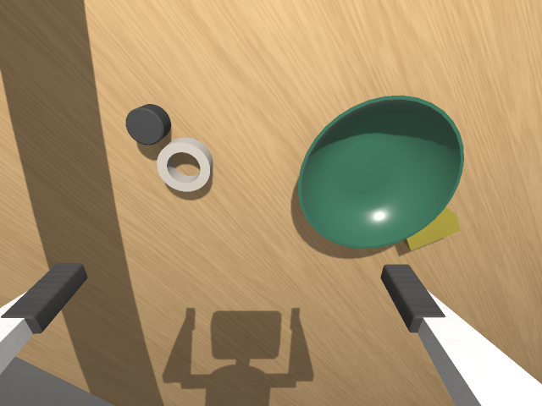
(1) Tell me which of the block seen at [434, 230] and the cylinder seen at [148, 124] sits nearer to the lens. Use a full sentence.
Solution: From the camera's viewpoint, the closer of the block seen at [434, 230] and the cylinder seen at [148, 124] is the cylinder.
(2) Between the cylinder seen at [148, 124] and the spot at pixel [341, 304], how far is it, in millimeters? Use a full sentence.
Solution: The direct distance between the spot at pixel [341, 304] and the cylinder seen at [148, 124] works out to 337 mm.
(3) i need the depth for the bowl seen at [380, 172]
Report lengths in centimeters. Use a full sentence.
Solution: Measured from the camera, the bowl seen at [380, 172] is 29.1 cm away.
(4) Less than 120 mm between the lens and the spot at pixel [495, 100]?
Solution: No.
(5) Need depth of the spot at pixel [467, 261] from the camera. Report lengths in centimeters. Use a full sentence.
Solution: From where the picture was taken, the spot at pixel [467, 261] is about 36.1 cm away.
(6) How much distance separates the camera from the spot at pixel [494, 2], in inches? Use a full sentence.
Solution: The z-distance from the camera to the spot at pixel [494, 2] is 8.9 in.
